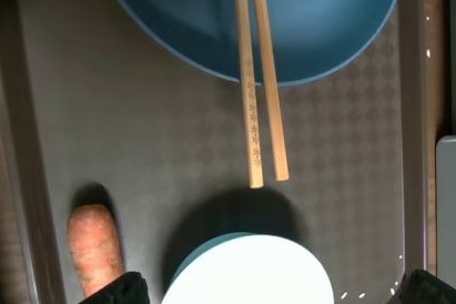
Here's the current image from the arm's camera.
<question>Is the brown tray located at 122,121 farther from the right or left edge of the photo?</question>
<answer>Right</answer>
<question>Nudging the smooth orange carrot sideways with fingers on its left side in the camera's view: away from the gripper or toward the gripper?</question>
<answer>Toward the gripper</answer>
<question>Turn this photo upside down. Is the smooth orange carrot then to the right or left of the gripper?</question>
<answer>Right</answer>
